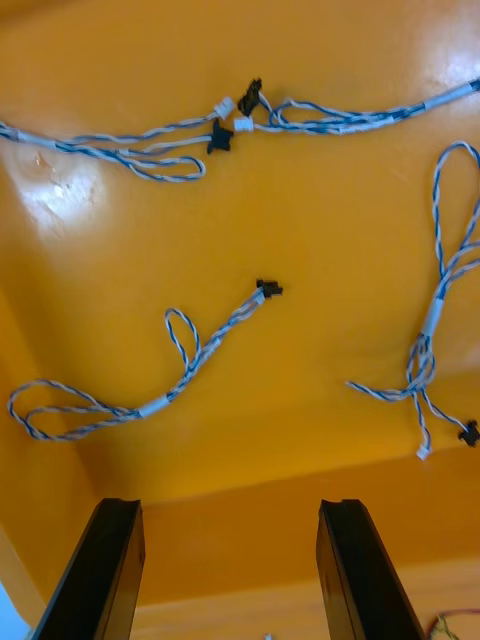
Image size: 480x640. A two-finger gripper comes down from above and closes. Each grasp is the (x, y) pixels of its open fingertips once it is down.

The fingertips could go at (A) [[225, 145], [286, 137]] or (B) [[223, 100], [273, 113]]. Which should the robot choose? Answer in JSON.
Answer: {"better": "B", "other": "slips"}

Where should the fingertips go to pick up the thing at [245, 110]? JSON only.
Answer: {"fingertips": [[219, 87], [281, 116]]}

